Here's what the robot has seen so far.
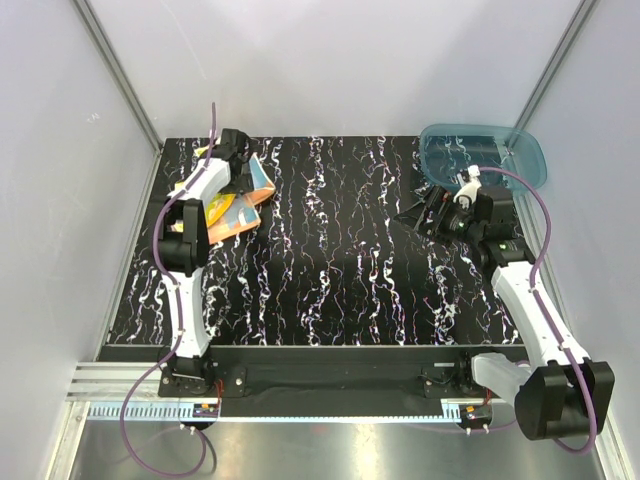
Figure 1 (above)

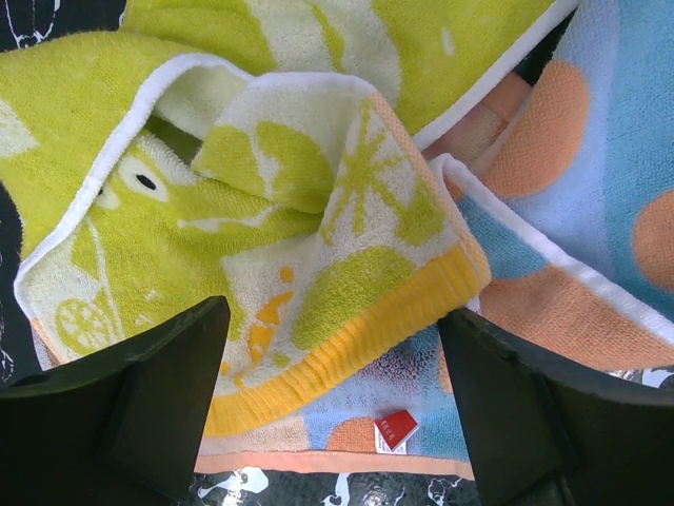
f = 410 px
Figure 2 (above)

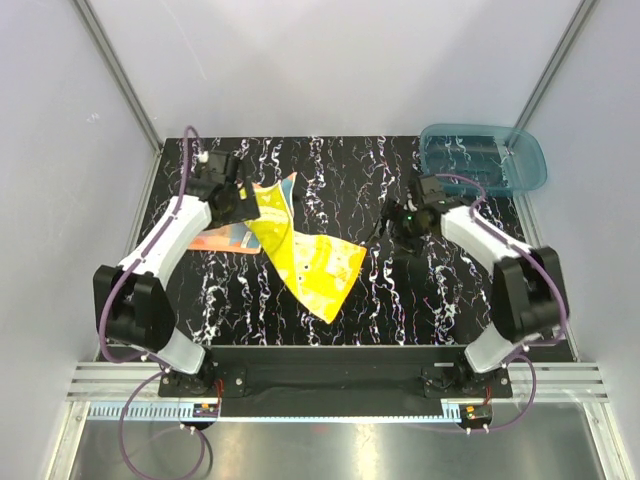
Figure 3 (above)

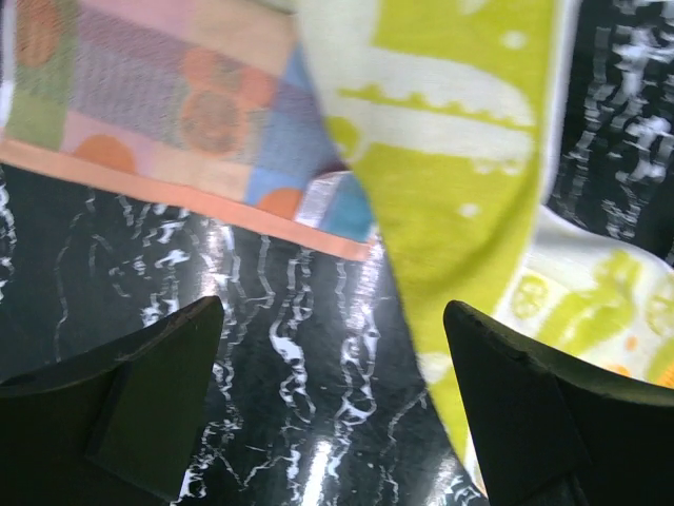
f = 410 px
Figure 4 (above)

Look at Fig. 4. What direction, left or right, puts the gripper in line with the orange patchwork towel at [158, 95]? Left, that's it.
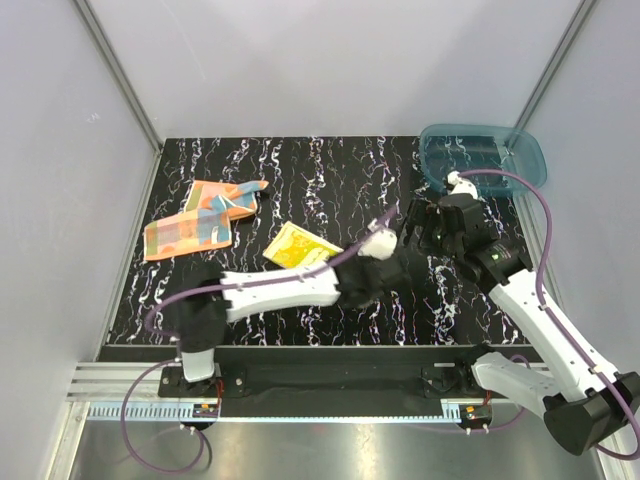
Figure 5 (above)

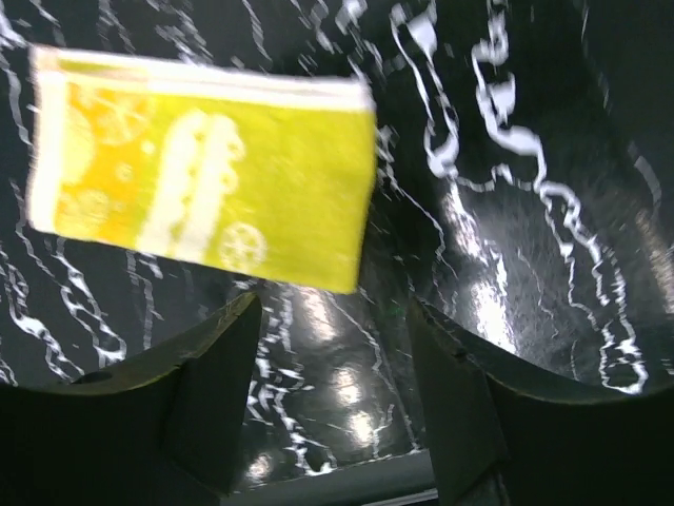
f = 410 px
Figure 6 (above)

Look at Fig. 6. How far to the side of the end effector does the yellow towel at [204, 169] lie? 8.4 centimetres left, more or less.
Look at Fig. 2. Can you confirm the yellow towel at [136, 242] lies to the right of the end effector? no
